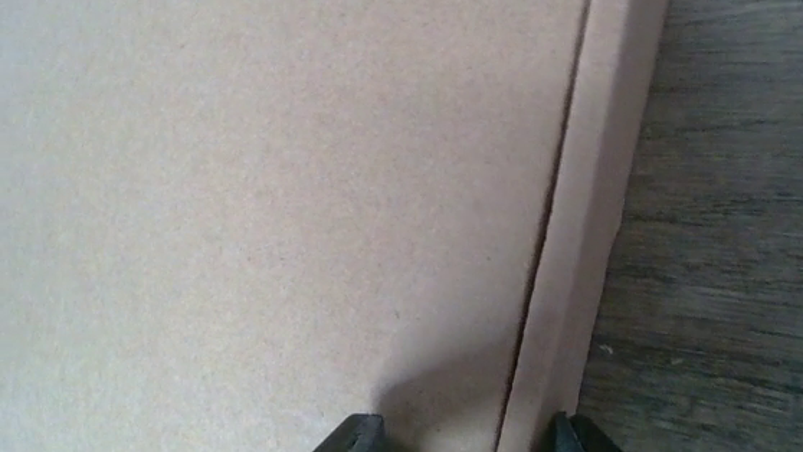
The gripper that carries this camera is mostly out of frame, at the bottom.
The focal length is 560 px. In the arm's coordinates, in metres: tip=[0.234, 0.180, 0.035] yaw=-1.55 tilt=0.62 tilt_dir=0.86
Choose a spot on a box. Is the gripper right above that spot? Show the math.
Box: at (318, 137)
Spot straight below the gripper: (474, 441)
Error right in the image ≈ -0.036 m
Error up in the image ≈ 0.056 m
Image right, in the arm's axes = (cos(yaw), sin(yaw)) = (cos(-1.55), sin(-1.55)) = (0.021, -1.000)
Image up, in the arm's axes = (-sin(yaw), cos(yaw)) = (1.000, 0.021)
Move = error right × image right + error up × image up = -0.036 × (0.021, -1.000) + 0.056 × (1.000, 0.021) = (0.055, 0.037) m
New position = tip + move = (0.234, 0.180) + (0.055, 0.037) = (0.289, 0.217) m
Distance to move = √(0.055² + 0.037²) = 0.066 m
Lined up (within 0.02 m)? 0.066 ≥ 0.02, so no
